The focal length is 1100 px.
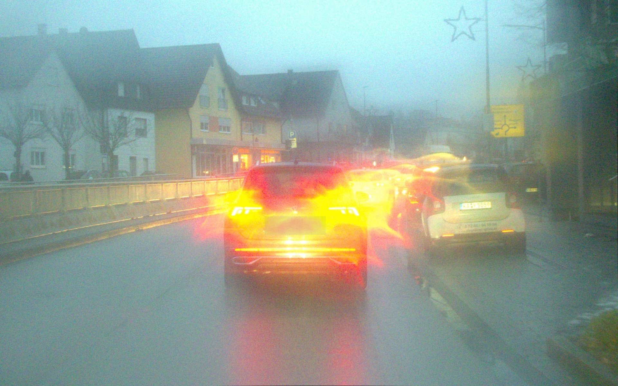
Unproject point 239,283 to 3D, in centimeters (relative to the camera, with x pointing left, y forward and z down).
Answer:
(79, 1297, 111)

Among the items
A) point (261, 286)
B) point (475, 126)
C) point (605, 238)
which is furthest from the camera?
point (475, 126)

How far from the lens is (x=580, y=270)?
15.8 meters

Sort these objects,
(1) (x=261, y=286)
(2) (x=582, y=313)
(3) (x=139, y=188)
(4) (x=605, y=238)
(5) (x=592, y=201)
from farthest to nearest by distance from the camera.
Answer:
(3) (x=139, y=188) → (5) (x=592, y=201) → (4) (x=605, y=238) → (1) (x=261, y=286) → (2) (x=582, y=313)

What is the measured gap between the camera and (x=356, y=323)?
1105cm

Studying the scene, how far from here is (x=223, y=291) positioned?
13.0 meters

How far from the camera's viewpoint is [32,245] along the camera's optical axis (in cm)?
1904

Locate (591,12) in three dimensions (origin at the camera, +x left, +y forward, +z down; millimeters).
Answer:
(-1903, 7382, -1176)

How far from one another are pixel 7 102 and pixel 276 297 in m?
59.3

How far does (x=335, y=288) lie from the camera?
42.6ft

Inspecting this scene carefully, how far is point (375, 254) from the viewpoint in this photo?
42.5 feet

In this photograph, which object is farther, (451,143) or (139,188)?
(451,143)

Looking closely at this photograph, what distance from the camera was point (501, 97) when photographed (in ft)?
162

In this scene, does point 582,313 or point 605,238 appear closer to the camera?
point 582,313

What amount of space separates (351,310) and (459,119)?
124 ft

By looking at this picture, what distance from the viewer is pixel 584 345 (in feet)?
27.9

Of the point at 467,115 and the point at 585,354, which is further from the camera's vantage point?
the point at 467,115

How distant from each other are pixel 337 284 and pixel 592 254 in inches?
238

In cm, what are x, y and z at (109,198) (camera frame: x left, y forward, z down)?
(502, 2798, 24)

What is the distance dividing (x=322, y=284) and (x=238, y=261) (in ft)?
3.35

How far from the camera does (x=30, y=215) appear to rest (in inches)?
861

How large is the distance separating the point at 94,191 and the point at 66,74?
4800cm

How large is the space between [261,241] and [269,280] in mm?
465
